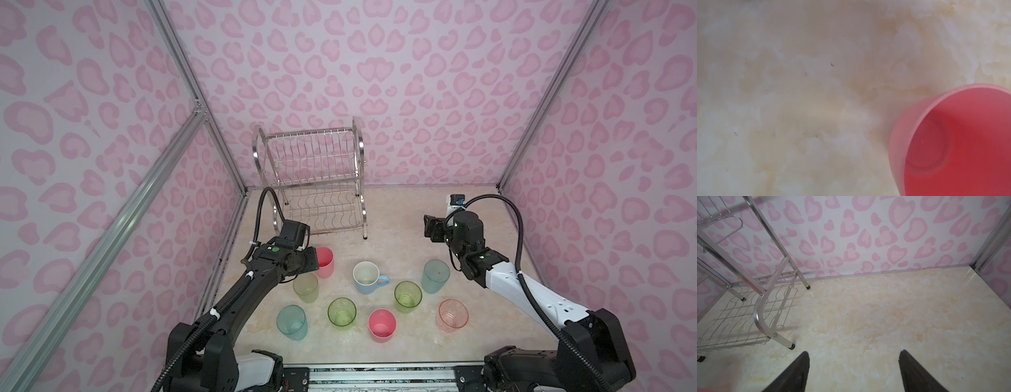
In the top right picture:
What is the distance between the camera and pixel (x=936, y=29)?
20.7 cm.
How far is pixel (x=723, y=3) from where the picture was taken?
21.1 cm.
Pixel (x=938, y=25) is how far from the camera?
20.7 cm.
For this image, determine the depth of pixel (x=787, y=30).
20.9 cm.
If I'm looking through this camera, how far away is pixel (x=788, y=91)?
20.7 cm.
